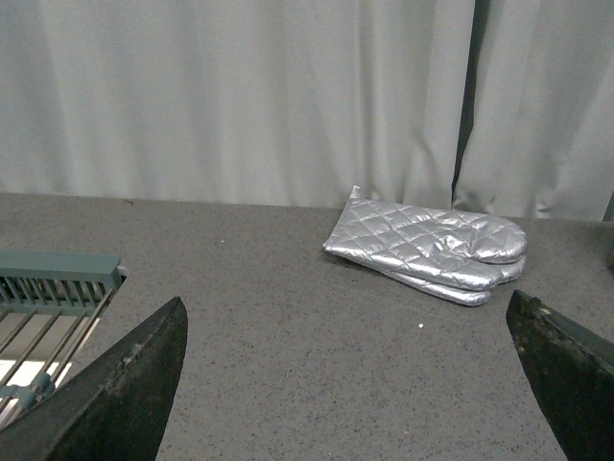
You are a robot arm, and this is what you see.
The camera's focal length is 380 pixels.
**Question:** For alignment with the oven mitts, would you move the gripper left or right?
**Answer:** right

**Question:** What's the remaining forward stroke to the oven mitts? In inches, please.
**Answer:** approximately 14.0 in

